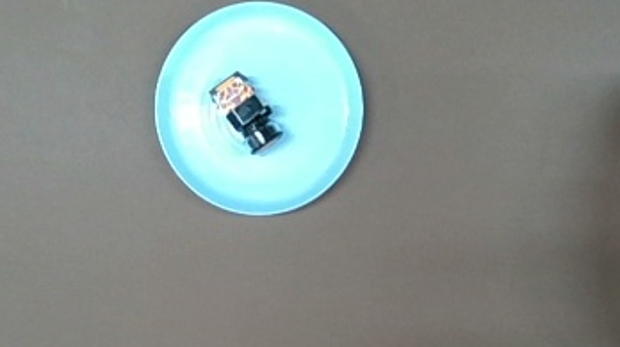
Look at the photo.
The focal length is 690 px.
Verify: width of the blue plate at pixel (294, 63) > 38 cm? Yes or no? no
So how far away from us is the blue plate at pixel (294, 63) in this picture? 61.3 cm
